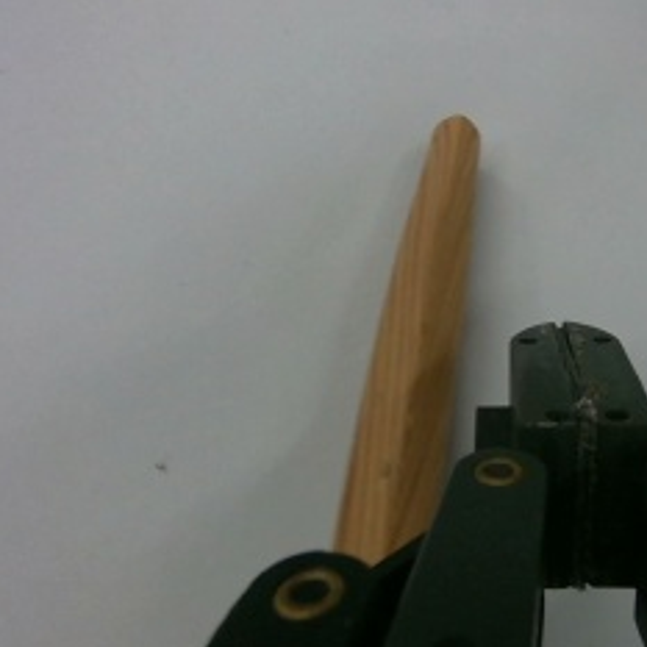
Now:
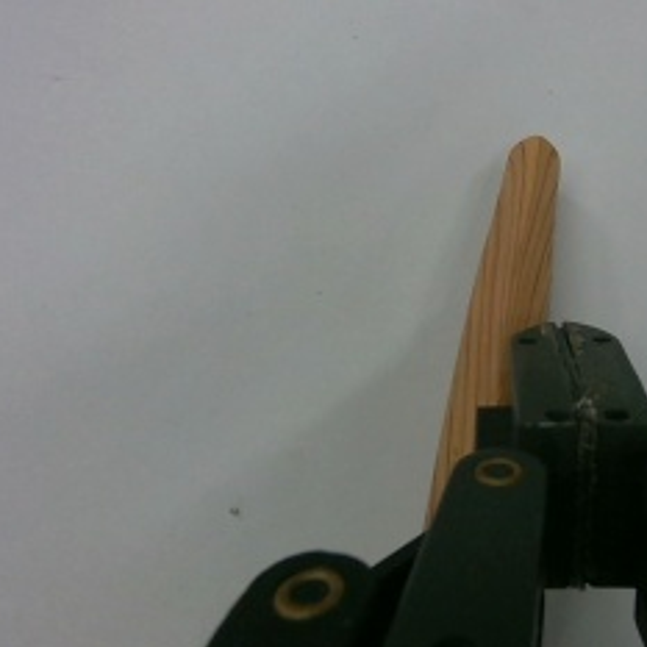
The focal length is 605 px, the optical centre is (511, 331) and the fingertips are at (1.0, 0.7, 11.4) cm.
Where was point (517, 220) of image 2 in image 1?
[434, 190]
